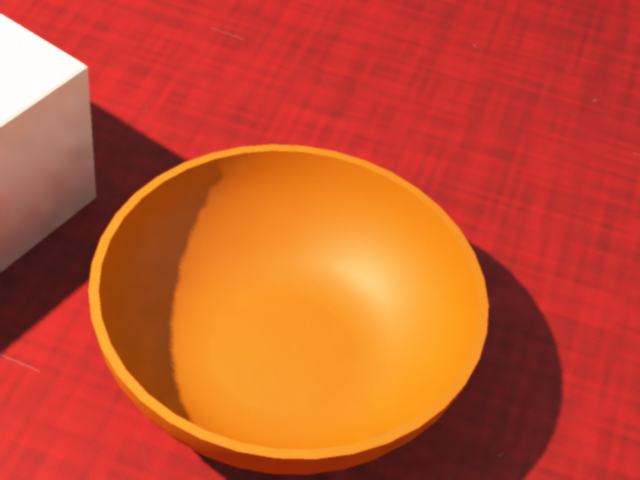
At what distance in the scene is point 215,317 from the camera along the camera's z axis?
1.305 feet

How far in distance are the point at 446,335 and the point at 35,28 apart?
0.761 ft

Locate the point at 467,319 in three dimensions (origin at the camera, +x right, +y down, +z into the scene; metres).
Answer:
(0.048, 0.026, 0.375)

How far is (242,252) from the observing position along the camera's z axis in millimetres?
412

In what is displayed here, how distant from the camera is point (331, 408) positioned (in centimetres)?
37.8

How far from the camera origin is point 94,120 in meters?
0.46

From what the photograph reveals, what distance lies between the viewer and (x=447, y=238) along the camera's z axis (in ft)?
1.28

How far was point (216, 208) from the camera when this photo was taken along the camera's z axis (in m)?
0.41

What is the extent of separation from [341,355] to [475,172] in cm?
11.1

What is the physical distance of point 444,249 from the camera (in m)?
0.39

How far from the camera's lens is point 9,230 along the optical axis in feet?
1.30

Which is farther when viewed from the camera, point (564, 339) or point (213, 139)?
point (213, 139)

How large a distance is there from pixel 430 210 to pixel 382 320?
0.04m

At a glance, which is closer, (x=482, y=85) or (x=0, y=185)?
(x=0, y=185)

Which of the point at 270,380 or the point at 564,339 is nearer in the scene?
the point at 270,380

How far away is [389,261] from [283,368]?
0.06m

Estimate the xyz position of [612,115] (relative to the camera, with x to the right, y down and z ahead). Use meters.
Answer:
(0.125, -0.053, 0.495)
